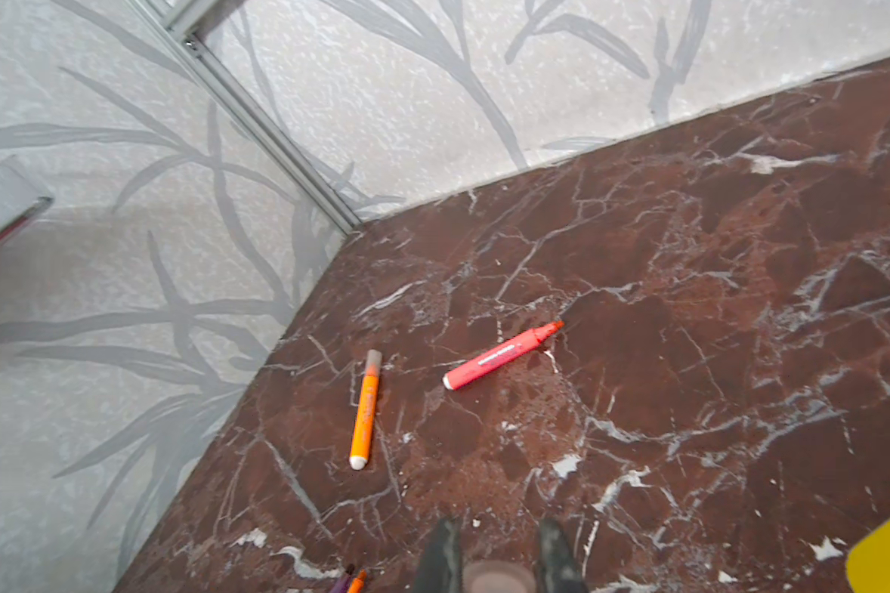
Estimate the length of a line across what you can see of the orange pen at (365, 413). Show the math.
Real size ≈ 12.9 cm
Endpoints: (357, 469), (375, 350)
Size in the image = √((375 − 357)² + (469 − 350)²) = 120 px
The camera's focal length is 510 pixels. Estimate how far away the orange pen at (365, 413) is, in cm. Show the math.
Depth = focal length × real size ÷ size in the image = 510 × 12.9 ÷ 120 = 54.8 cm
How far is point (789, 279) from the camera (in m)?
0.36
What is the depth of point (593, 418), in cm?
37.4
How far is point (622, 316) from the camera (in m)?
0.42
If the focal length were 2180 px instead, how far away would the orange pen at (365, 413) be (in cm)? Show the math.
Depth = focal length × real size ÷ size in the image = 2180 × 12.9 ÷ 120 = 234.3 cm
